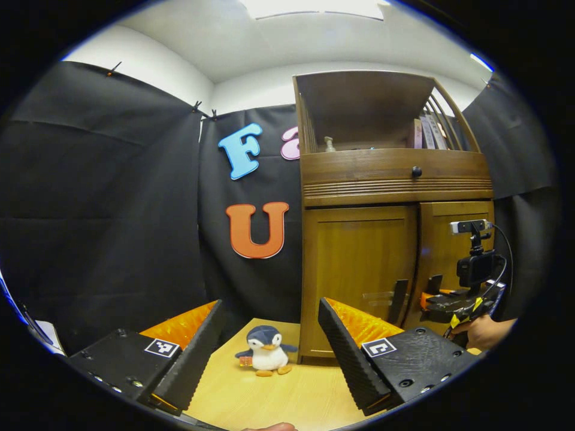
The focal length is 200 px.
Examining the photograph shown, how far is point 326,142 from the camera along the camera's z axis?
2.684 ft

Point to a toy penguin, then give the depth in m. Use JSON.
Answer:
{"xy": [266, 351], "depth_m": 0.412}

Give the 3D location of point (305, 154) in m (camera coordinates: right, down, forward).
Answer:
(0.047, -0.172, 0.456)

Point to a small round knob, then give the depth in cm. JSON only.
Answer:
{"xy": [415, 172], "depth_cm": 36.4}

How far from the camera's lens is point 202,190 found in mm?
950

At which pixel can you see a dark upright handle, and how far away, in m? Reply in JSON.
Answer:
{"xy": [397, 301], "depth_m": 0.349}

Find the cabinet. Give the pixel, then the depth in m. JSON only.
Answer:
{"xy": [395, 216], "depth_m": 0.387}

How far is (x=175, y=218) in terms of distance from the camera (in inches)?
30.47

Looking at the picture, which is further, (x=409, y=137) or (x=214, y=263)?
(x=214, y=263)

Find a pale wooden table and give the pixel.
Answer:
(279, 395)

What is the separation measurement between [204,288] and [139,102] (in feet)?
3.761

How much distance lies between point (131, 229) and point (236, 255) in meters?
0.527

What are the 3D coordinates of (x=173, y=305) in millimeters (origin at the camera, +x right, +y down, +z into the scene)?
(-518, 471, 674)

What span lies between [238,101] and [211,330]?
1.865m

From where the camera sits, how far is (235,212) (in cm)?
94.2

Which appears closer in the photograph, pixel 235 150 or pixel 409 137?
pixel 409 137

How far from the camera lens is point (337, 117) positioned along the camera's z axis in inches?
30.52

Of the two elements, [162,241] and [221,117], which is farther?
[221,117]

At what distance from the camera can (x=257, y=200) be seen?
942 millimetres

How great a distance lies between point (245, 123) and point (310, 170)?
0.819 m

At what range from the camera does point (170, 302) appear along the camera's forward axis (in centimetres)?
66.5

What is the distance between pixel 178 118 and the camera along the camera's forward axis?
0.790 m
